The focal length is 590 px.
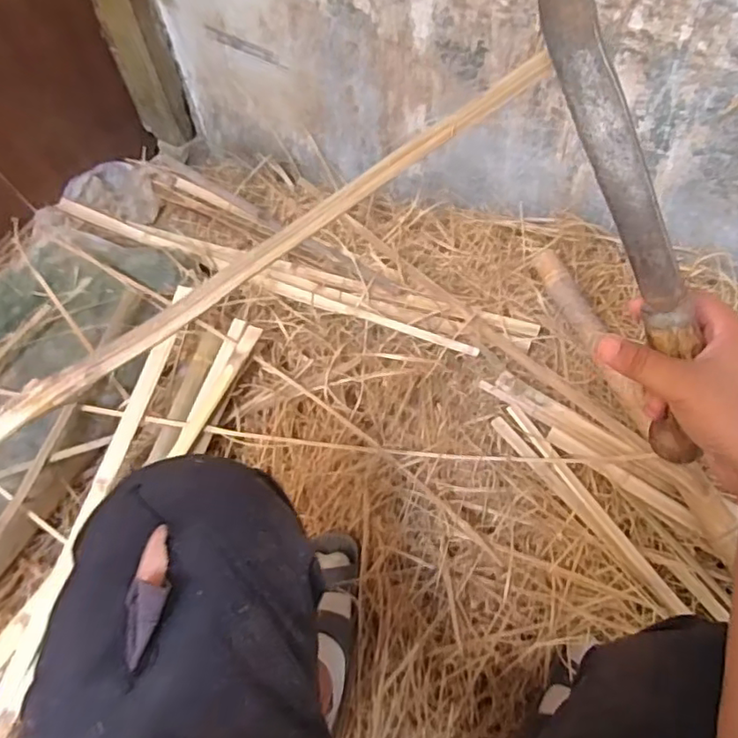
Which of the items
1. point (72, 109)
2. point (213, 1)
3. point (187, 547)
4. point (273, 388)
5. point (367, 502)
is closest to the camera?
point (187, 547)

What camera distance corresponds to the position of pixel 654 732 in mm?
334

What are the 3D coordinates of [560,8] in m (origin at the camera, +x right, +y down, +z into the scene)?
(0.110, -0.205, 0.323)

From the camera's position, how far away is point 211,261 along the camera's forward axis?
1.106 meters

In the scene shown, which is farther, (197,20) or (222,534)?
(197,20)

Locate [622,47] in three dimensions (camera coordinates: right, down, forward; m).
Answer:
(0.300, -0.379, 0.658)

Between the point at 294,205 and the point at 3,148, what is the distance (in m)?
0.497

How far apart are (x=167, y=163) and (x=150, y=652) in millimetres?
1183

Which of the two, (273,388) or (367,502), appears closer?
(367,502)

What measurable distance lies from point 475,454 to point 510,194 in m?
0.429

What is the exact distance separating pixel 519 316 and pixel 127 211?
852mm

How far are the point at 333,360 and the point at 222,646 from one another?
0.559 metres

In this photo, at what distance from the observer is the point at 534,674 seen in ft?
2.278

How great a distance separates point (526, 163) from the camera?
87.9 centimetres

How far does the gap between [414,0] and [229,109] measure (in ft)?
1.837

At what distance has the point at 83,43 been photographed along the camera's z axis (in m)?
1.166

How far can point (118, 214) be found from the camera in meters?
1.285

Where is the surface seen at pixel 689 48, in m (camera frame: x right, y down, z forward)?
(0.360, -0.358, 0.614)

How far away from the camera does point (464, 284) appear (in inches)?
37.34

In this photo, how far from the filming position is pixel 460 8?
76.0 cm

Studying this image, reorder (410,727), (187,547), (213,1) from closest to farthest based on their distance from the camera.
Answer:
1. (187,547)
2. (410,727)
3. (213,1)

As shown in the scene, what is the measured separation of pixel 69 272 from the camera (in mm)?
1089

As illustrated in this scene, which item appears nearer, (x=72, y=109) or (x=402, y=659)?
(x=402, y=659)
